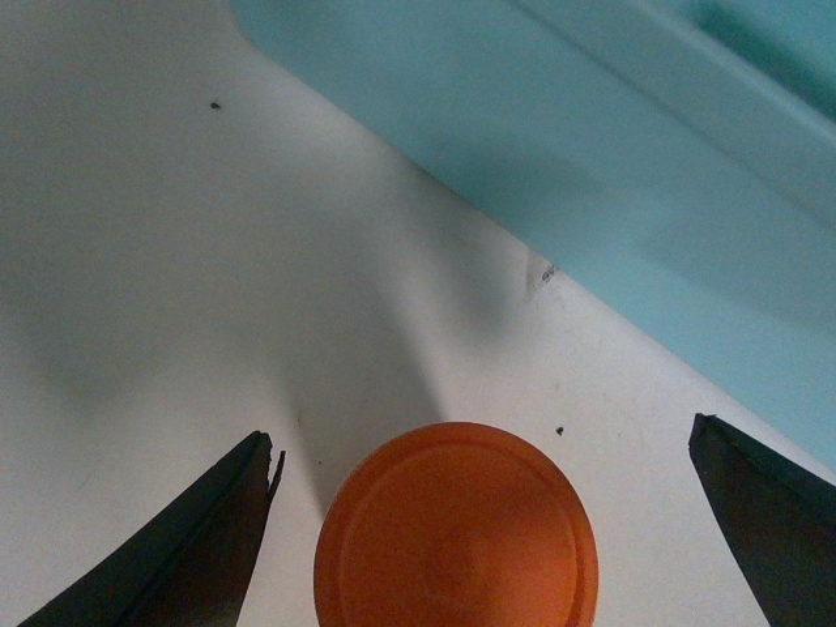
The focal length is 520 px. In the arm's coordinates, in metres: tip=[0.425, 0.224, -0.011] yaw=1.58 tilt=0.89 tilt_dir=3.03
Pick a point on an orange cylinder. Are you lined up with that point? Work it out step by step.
Orange cylinder: pixel (456, 536)
Spot straight below the gripper: (459, 436)
Error right in the image ≈ -0.003 m
Error up in the image ≈ -0.017 m
Image right, in the arm's axes = (cos(yaw), sin(yaw)) = (cos(1.58), sin(1.58)) = (-0.009, 1.000)
Image up, in the arm's axes = (-sin(yaw), cos(yaw)) = (-1.000, -0.009)
Move = error right × image right + error up × image up = -0.003 × (-0.009, 1.000) + (-0.017) × (-1.000, -0.009) = (0.017, -0.003) m
New position = tip + move = (0.425, 0.224) + (0.017, -0.003) = (0.442, 0.221) m
Length of the move = √(0.017² + (-0.003)²) = 0.017 m
Lined up (within 0.02 m)? 0.017 < 0.02, so yes
